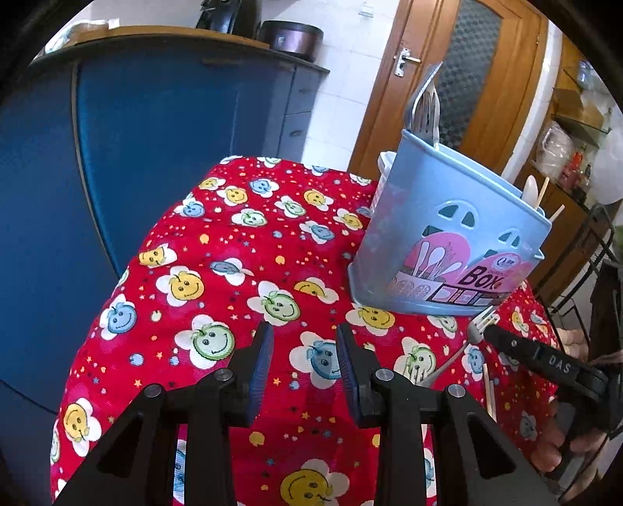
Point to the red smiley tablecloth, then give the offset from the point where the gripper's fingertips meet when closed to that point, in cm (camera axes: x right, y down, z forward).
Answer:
[241,273], offset (-5.2, -3.0, 5.9)

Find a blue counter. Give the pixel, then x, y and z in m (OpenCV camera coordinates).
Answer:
(148,129), at (-0.306, -0.266, 0.333)

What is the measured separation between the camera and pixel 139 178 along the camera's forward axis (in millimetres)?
378

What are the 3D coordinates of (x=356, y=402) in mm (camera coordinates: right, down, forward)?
(16, 45, 70)

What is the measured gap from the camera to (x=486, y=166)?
0.995 m

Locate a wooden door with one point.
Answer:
[463, 78]

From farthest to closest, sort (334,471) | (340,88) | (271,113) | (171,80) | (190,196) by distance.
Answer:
(340,88) → (271,113) → (171,80) → (190,196) → (334,471)

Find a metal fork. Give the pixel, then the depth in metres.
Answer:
[477,327], 0.193 metres

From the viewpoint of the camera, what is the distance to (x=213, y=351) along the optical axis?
133 millimetres

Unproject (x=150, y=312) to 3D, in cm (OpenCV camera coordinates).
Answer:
(-11.0, 3.2, 14.1)

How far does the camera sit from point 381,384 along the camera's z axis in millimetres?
72

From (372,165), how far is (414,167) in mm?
1277

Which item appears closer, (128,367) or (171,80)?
(128,367)

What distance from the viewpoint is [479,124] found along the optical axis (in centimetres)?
87.3

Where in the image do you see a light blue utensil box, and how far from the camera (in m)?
(448, 249), 0.146 m

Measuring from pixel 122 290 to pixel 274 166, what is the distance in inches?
11.04

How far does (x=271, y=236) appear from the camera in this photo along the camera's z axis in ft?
0.773

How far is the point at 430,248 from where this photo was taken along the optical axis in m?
0.148

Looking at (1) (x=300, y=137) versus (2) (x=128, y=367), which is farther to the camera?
(1) (x=300, y=137)

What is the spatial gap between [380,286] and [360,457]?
0.413ft

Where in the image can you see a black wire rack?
(584,265)

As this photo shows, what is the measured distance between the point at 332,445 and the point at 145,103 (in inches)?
21.22

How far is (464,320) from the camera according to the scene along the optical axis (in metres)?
0.196
